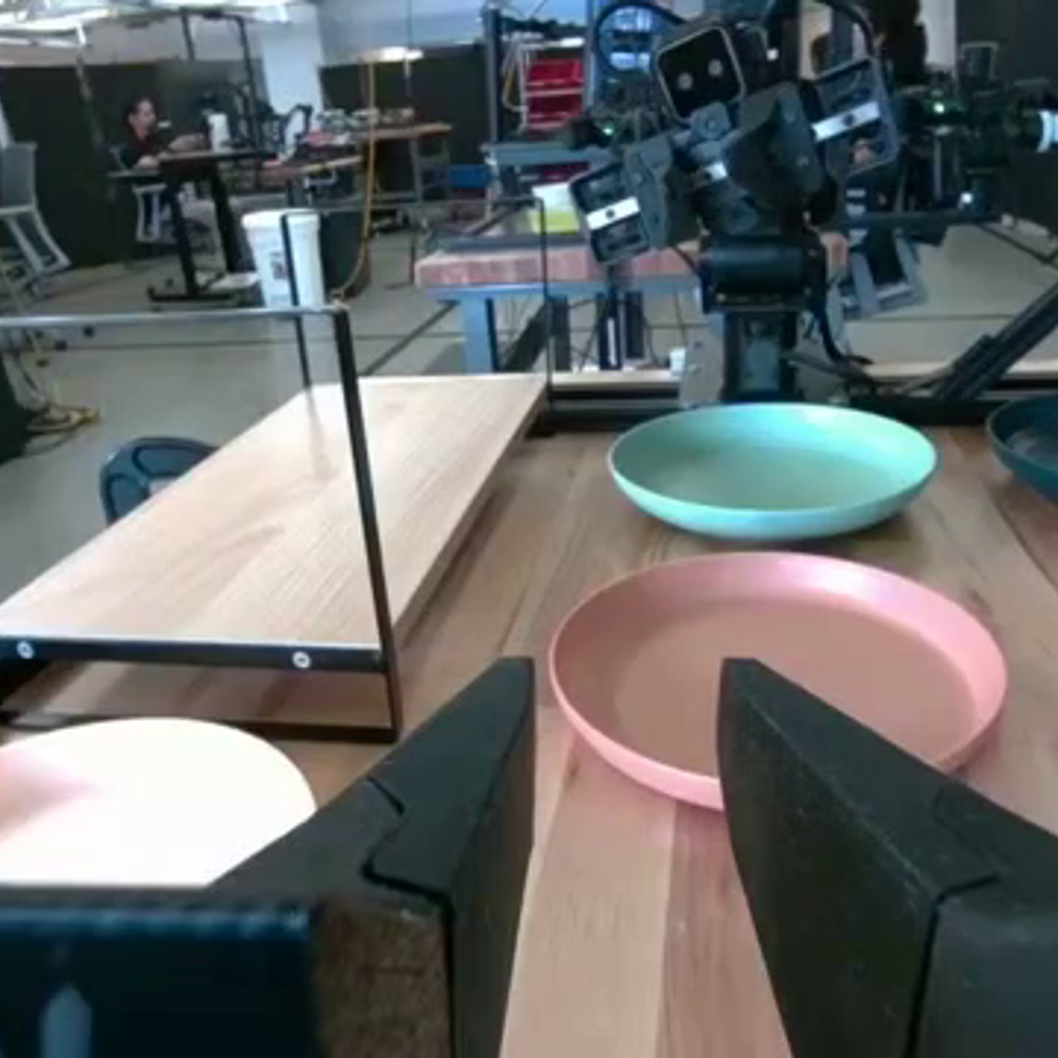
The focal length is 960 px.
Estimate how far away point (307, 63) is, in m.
4.800
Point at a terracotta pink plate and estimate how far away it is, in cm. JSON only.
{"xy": [847, 627], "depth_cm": 45.9}
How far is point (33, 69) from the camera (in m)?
4.325
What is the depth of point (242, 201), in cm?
512.6
